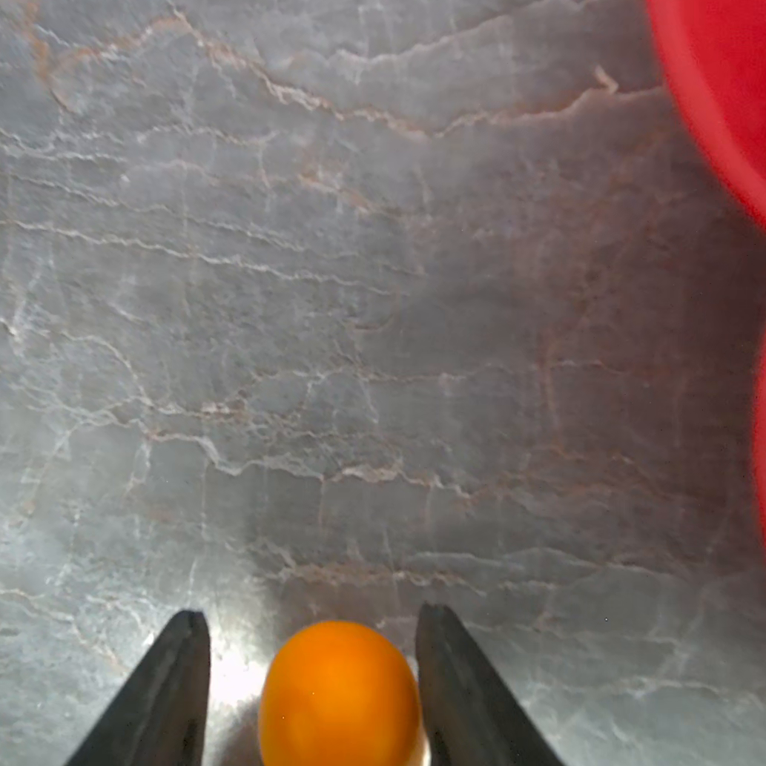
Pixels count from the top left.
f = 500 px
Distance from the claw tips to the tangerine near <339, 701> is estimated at 1.1cm.
